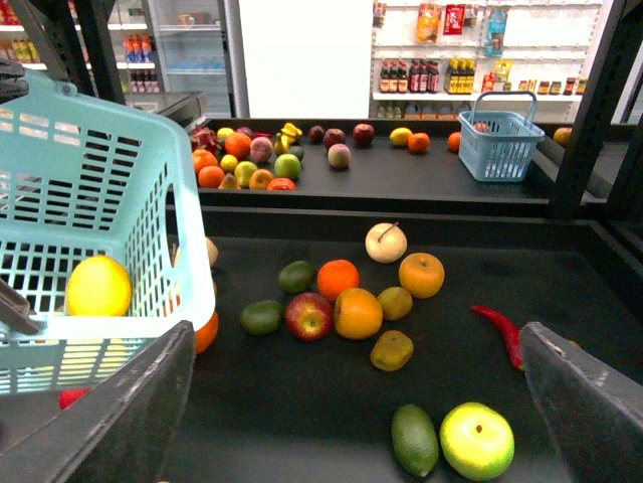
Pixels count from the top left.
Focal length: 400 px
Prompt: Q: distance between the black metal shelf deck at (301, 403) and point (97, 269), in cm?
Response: around 32.9 centimetres

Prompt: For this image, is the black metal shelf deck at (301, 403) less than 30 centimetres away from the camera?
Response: no

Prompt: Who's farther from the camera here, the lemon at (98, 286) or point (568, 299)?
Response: point (568, 299)

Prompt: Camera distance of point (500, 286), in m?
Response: around 0.805 metres

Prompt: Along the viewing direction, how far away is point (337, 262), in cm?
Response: around 77.0 centimetres

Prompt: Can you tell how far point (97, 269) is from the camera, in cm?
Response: around 45.5 centimetres

